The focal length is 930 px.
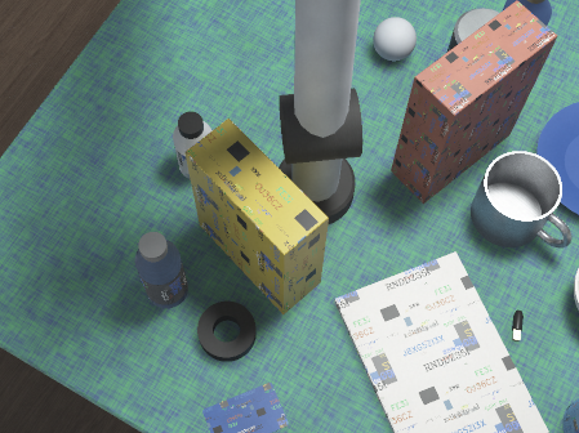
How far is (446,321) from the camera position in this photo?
109.5 cm

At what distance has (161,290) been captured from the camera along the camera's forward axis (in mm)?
1048

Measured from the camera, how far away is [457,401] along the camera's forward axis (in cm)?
105.8

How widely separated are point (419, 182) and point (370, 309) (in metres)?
0.168

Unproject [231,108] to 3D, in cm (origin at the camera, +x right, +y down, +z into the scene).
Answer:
(-7.6, -14.1, 121.9)

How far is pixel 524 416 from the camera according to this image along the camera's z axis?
1.052 meters

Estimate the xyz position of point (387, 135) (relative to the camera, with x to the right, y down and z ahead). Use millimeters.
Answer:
(126, -104, 1205)

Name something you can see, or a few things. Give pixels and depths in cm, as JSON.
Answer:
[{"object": "book", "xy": [439, 369], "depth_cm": 107.2}, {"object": "ball", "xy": [395, 39], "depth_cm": 120.2}, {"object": "box", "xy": [470, 99], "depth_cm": 96.7}]

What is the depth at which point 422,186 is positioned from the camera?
3.726ft

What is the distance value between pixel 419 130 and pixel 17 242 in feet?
1.668

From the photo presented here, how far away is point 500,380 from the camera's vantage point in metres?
1.068

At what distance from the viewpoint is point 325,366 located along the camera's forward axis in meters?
1.085

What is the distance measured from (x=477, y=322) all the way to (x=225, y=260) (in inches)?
12.18

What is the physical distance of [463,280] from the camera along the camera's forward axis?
1.115m
